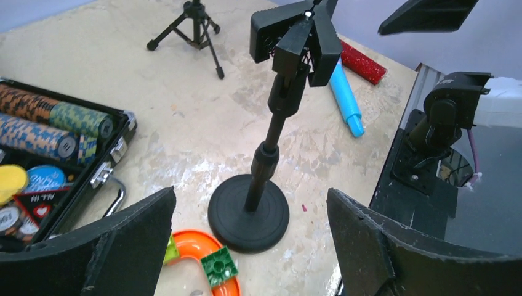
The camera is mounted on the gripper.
Query: Does the TCP fall short of the green toy brick located at (218, 264) after 2 inches along its heading? Answer in JSON.
Result: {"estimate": false}
Query: Could you tell me how far to the left or right the green toy brick located at (218, 264) is from the fingers in inches? Answer in JSON. Use signs: + is right.
Result: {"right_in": -1.7}
Query: What forward distance along the gripper's pointing direction separates the fingertips from the round-base stand located at (248, 231) in inches? Answer in JSON.
Result: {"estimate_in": 2.6}
